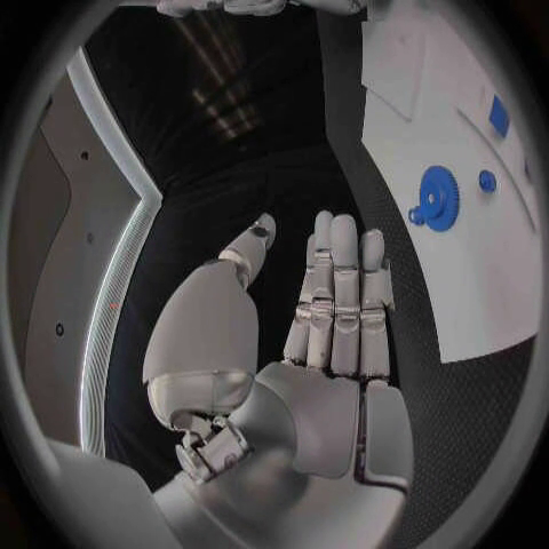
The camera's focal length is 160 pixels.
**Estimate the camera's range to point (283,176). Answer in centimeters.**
105.8

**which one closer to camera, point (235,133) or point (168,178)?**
point (235,133)

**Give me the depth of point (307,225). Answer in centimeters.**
84.2

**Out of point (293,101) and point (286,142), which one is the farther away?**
point (286,142)

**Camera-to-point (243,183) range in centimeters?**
113.0

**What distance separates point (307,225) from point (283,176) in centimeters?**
43.7

